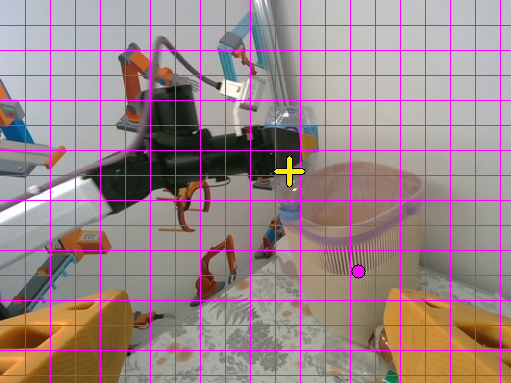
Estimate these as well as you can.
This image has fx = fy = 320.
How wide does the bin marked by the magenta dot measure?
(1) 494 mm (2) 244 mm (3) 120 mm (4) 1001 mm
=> (2)
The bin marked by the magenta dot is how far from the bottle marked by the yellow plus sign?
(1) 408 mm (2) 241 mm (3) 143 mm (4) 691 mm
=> (2)
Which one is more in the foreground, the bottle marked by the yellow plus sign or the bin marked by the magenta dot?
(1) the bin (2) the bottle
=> (2)
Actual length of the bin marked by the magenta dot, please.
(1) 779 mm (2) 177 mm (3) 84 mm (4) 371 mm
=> (4)
